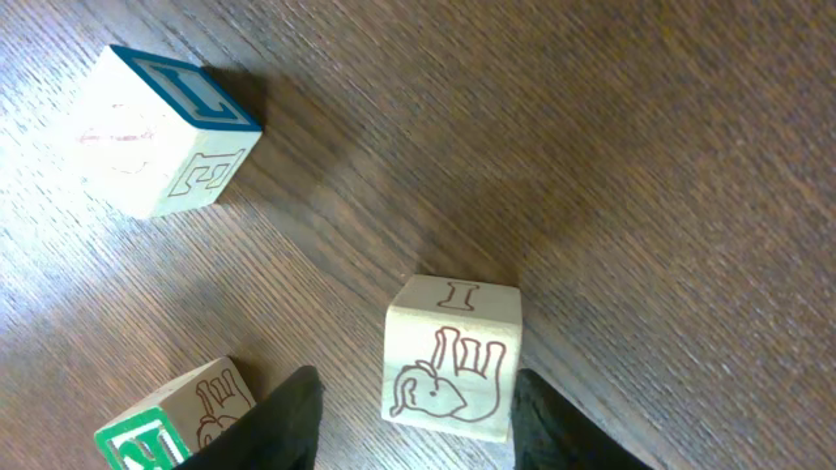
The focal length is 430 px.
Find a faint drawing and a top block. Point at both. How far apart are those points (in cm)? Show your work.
Faint drawing: at (434, 393), depth ≈ 9.7 cm
Top block: at (163, 136), depth ≈ 10.0 cm
Gap in the image plane ≈ 8.7 cm
Depth gap = 10.0 - 9.7 = 0.3 cm
Distance = √(gap in the image plane² + depth gap²) = √(8.7² + 0.3²) = 8.7 cm
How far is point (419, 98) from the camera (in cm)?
11.5
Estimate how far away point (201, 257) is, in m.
0.140
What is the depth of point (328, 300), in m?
0.133
